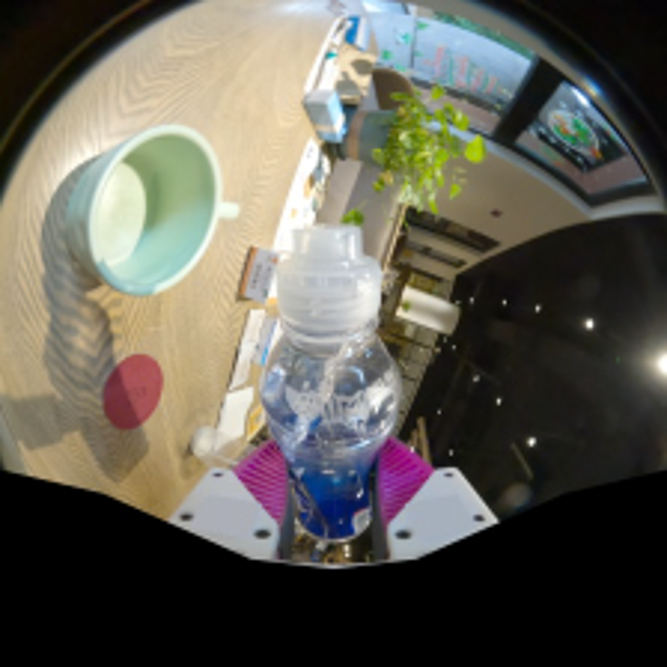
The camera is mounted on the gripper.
the leafy green plant at <427, 141> range from camera:
0.35 meters
the pale green cup at <150, 212> range from camera:
0.15 meters
the surface at <531, 293> range from camera:
2.87 meters
the surface at <260, 424> range from camera:
0.67 meters
the surface at <418, 430> range from camera:
5.86 meters
the surface at <510, 510> range from camera:
1.95 meters
closer one (the surface at <480, 171>, the surface at <528, 183>):
the surface at <528, 183>
